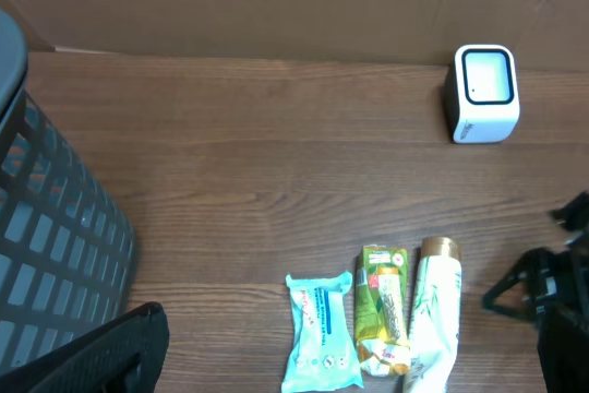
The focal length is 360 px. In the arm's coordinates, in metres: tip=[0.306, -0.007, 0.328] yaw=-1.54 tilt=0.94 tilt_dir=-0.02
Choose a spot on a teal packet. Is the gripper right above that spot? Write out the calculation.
Teal packet: at (322, 370)
Going straight down, the gripper lands at: (322, 366)
Error right in the picture ≈ 0.000 m
Error up in the picture ≈ -0.004 m
Picture right, in the arm's axes = (cos(yaw), sin(yaw)) = (cos(-1.54), sin(-1.54)) = (0.031, -1.000)
Picture up, in the arm's axes = (-sin(yaw), cos(yaw)) = (1.000, 0.031)
Move = error right * picture right + error up * picture up = 0.000 * (0.031, -1.000) + (-0.004) * (1.000, 0.031) = (-0.004, 0.000) m
New position = tip + move = (0.306, -0.007) + (-0.004, 0.000) = (0.302, -0.007) m
Distance to move = sqrt((-0.004)^2 + 0.000^2) = 0.004 m
Lined up (within 0.02 m)? 0.004 < 0.02, so yes
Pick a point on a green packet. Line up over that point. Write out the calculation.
Green packet: at (383, 263)
Going straight down, the gripper lands at: (322, 366)
Error right in the picture ≈ 0.063 m
Error up in the picture ≈ 0.104 m
Picture right, in the arm's axes = (cos(yaw), sin(yaw)) = (cos(-1.54), sin(-1.54)) = (0.031, -1.000)
Picture up, in the arm's axes = (-sin(yaw), cos(yaw)) = (1.000, 0.031)
Move = error right * picture right + error up * picture up = 0.063 * (0.031, -1.000) + 0.104 * (1.000, 0.031) = (0.106, -0.060) m
New position = tip + move = (0.306, -0.007) + (0.106, -0.060) = (0.412, -0.067) m
Distance to move = sqrt(0.106^2 + (-0.060)^2) = 0.122 m
Lined up before moving (within 0.02 m)? 0.122 >= 0.02, so no
